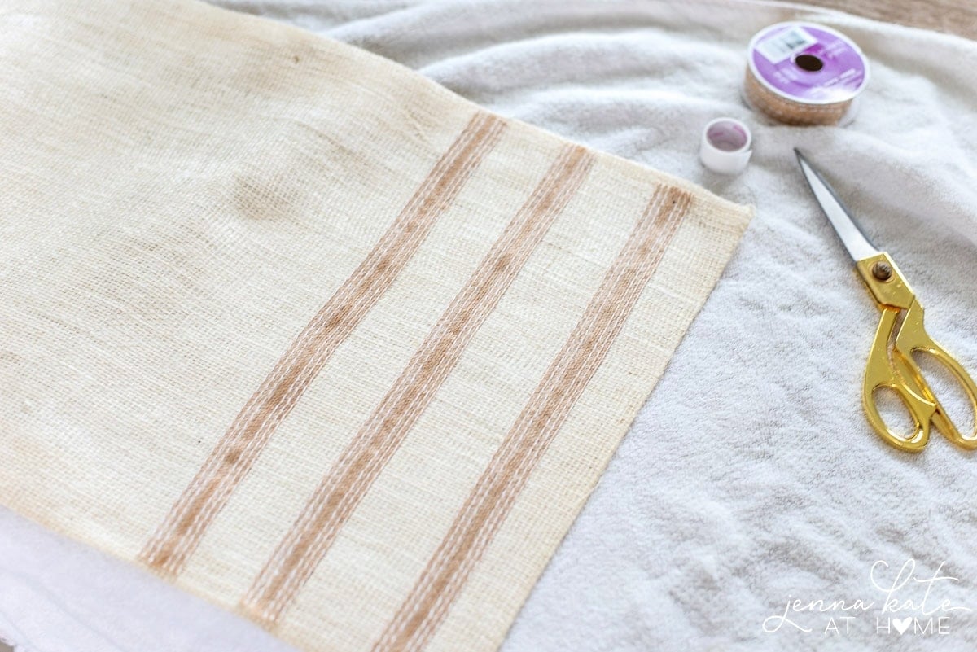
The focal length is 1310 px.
**To pick up the spool of ribbon, how wide is it across (inches)? Tell me briefly.**
Looks like 2.9 inches.

**How far from the scissors blade at (836, 213) is the spool of ribbon at (804, 74) (inches)? Tell me briefly.**
3.9 inches or so.

